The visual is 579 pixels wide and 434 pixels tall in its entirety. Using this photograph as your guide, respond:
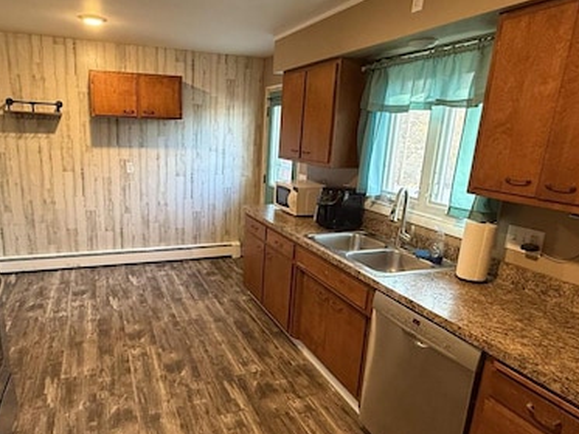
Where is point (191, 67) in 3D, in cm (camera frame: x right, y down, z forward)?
(-120, -176, 457)

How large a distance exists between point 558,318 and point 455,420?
621 millimetres

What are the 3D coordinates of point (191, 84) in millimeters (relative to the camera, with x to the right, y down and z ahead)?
(-1210, -1574, 4600)

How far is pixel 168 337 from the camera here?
305 cm

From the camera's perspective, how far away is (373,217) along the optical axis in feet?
10.4

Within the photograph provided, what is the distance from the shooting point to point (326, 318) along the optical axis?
8.61ft

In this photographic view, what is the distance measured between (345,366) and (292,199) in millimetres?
1569

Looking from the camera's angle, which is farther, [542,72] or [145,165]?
[145,165]

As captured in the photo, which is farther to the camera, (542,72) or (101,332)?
(101,332)

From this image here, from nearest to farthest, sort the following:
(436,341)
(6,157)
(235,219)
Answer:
(436,341) < (6,157) < (235,219)

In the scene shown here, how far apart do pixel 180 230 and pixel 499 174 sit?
378 centimetres

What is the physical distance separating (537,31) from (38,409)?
124 inches

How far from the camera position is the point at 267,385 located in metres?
2.59

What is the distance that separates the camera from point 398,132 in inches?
121

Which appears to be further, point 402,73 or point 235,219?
point 235,219

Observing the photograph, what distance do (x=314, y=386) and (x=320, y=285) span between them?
686 mm

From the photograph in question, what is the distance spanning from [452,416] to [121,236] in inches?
157

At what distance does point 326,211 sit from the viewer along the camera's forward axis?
3170 millimetres

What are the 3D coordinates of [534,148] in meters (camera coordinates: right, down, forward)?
(1.00, -0.28, 1.80)

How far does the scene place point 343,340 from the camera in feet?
8.04

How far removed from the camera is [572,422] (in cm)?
134

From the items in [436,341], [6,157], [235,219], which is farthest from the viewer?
[235,219]

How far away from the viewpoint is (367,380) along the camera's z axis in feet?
7.18
